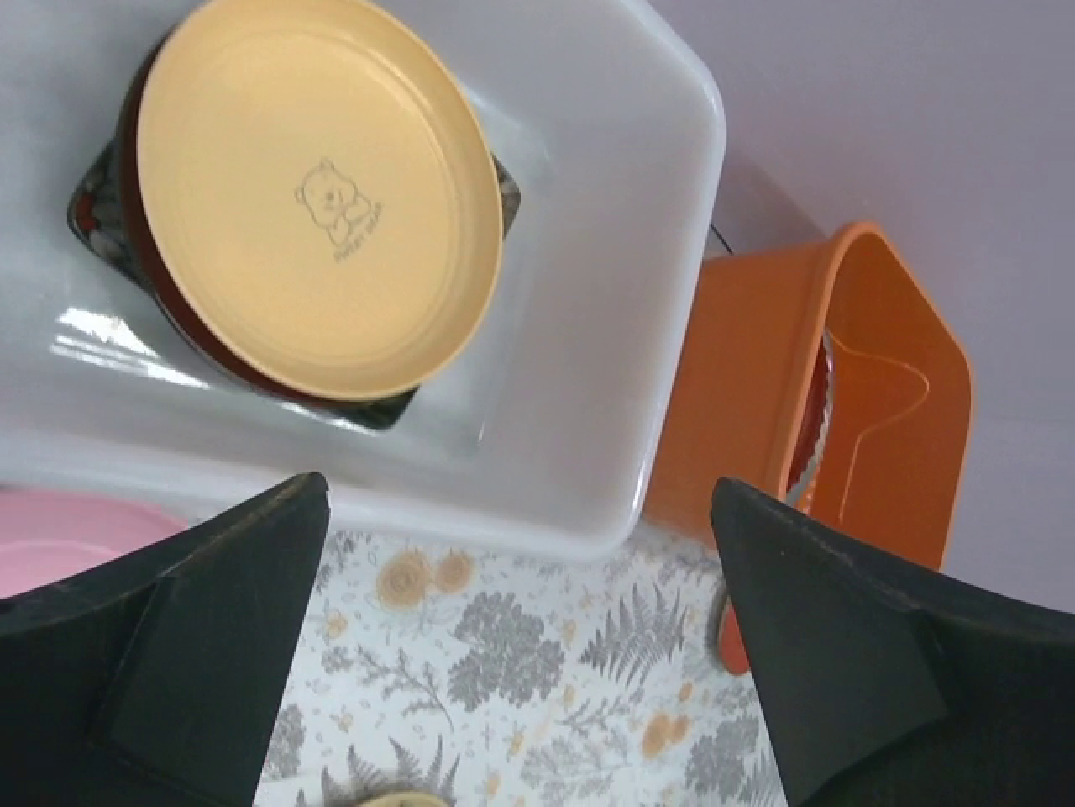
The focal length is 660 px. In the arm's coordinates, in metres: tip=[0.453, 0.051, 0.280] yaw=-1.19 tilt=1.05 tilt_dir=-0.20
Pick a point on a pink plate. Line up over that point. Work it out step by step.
Pink plate: at (57, 537)
Going straight down, the gripper lands at: (179, 419)
Offset right in the image ≈ -0.054 m
Offset up in the image ≈ -0.053 m
Image right, in the arm's axes = (cos(yaw), sin(yaw)) = (cos(-1.19), sin(-1.19)) = (0.372, -0.928)
Image up, in the arm's axes = (-sin(yaw), cos(yaw)) = (0.928, 0.372)
Move = offset right × image right + offset up × image up = -0.054 × (0.372, -0.928) + (-0.053) × (0.928, 0.372) = (-0.069, 0.030) m
Goal = tip + move = (0.453, 0.051) + (-0.069, 0.030) = (0.384, 0.081) m
Length of the move = √((-0.069)² + 0.030²) = 0.075 m
Lined up before the move (within 0.02 m)? 0.075 ≥ 0.02, so no
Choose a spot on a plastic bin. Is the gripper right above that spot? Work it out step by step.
Plastic bin: at (521, 453)
Going straight down, the gripper lands at: (179, 419)
Offset right in the image ≈ 0.204 m
Offset up in the image ≈ -0.030 m
Image right, in the arm's axes = (cos(yaw), sin(yaw)) = (cos(-1.19), sin(-1.19)) = (0.372, -0.928)
Image up, in the arm's axes = (-sin(yaw), cos(yaw)) = (0.928, 0.372)
Move = offset right × image right + offset up × image up = 0.204 × (0.372, -0.928) + (-0.030) × (0.928, 0.372) = (0.048, -0.200) m
Goal = tip + move = (0.453, 0.051) + (0.048, -0.200) = (0.501, -0.149) m
Length of the move = √(0.048² + (-0.200)²) = 0.206 m
Lined up (within 0.02 m)? 0.206 ≥ 0.02, so no
